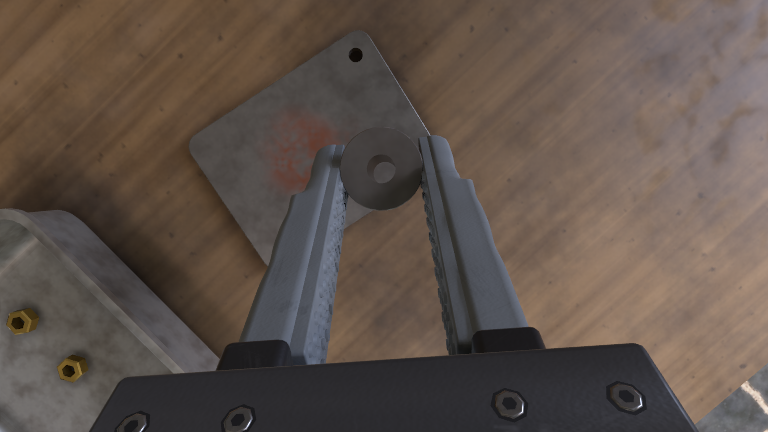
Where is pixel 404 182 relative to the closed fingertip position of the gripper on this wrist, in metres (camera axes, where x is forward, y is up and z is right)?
(-0.024, -0.011, 0.007)

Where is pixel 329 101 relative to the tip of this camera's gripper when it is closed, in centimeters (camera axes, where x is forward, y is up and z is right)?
(6.5, 4.1, -3.0)

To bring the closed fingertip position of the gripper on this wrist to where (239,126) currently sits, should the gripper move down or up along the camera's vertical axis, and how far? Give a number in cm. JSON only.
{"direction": "up", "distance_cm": 2.8}

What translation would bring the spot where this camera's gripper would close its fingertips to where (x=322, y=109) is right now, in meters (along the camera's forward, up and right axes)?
(0.066, 0.037, -0.034)

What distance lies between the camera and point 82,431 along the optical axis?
9.88 inches

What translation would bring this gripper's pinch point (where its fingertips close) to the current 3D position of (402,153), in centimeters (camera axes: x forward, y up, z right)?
(-2.4, -0.1, 0.7)

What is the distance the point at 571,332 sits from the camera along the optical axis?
25.2 centimetres

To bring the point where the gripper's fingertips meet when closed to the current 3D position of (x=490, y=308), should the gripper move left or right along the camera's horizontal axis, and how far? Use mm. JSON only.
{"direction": "right", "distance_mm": 22}

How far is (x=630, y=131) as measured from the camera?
242mm

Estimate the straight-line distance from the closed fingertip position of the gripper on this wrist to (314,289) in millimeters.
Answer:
84

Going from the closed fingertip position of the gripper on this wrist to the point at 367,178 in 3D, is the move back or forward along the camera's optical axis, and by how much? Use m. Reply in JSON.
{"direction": "back", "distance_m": 0.023}

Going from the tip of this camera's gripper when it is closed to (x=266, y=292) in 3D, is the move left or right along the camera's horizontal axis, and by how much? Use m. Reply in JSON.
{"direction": "left", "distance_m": 0.026}

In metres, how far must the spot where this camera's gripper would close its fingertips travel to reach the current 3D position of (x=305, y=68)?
0.10

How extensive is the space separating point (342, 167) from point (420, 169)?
0.03 metres

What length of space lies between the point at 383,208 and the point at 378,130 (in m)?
0.03

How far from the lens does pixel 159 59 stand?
0.23m

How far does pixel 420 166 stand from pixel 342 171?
0.03 meters

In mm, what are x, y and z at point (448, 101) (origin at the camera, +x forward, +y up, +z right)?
(239, 66, 37)

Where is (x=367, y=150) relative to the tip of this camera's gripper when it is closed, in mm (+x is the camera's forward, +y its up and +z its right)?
(-24, 0, -5)

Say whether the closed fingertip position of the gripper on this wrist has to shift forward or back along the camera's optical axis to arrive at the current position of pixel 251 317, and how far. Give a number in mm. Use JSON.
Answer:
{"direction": "back", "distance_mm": 79}
